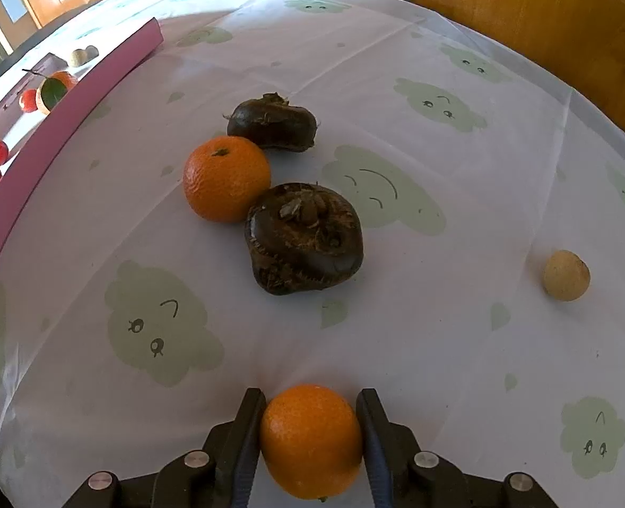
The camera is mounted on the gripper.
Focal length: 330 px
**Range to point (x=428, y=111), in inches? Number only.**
7.5

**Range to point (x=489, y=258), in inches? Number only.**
5.7

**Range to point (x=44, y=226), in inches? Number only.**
5.9

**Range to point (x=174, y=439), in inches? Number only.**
4.1

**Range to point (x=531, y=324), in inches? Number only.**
5.1

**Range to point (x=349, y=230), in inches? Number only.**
4.9

